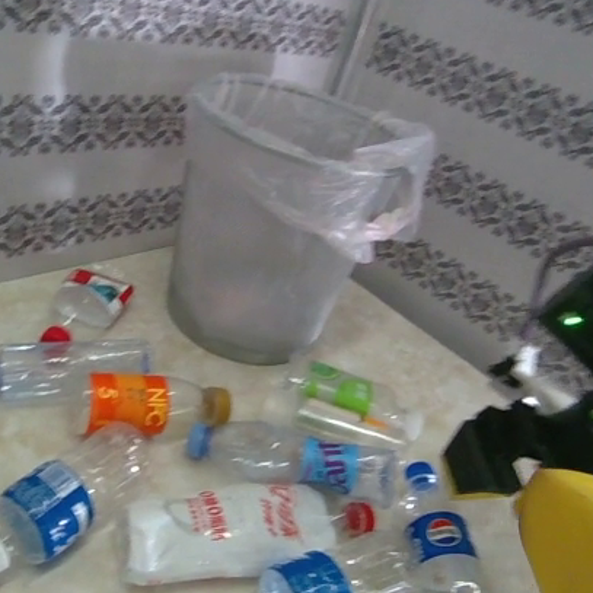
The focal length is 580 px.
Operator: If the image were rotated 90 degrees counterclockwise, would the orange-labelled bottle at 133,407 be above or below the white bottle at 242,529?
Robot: below
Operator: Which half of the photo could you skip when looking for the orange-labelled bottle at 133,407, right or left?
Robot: right
